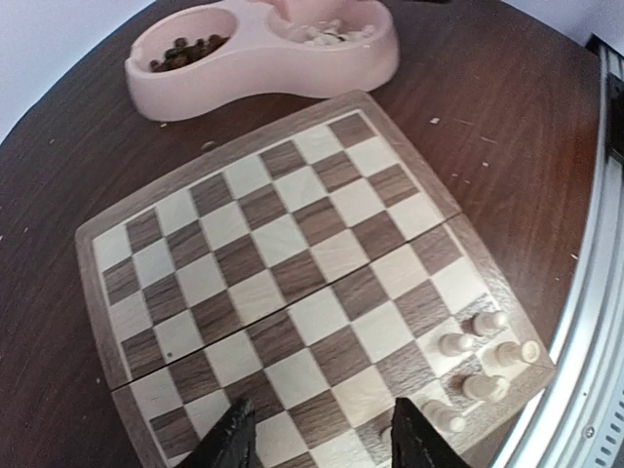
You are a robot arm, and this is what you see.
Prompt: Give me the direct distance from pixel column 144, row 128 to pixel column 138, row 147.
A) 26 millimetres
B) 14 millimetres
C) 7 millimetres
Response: A

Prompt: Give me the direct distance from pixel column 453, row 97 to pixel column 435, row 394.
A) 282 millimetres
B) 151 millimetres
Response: A

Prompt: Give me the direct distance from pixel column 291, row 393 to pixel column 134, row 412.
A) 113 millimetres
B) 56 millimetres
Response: A

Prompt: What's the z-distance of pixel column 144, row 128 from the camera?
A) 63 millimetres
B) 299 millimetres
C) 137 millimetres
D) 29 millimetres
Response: B

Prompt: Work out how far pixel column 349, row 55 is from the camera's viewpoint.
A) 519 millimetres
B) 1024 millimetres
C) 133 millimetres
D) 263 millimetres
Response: D

